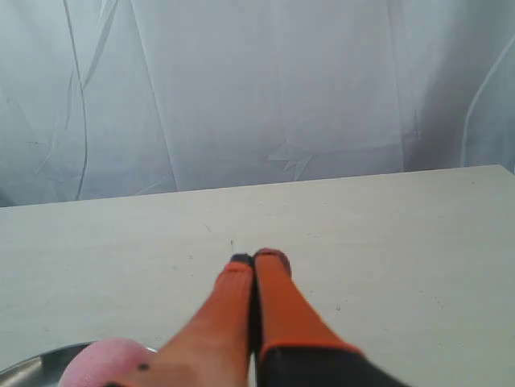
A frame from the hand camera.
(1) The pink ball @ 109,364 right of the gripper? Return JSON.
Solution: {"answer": false}
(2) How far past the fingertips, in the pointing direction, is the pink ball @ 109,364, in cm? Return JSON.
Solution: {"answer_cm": 13.3}
